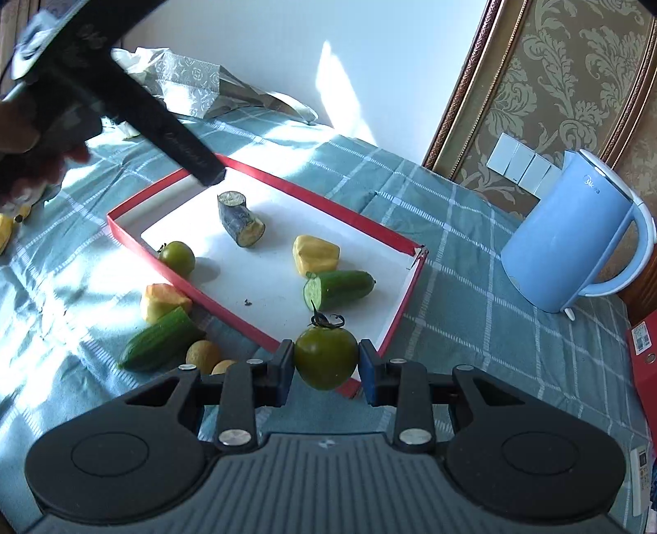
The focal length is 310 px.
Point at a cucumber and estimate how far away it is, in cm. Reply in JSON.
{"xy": [327, 290], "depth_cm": 27.3}
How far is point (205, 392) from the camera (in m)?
0.084
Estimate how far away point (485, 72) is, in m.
0.455
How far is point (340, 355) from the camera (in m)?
0.134
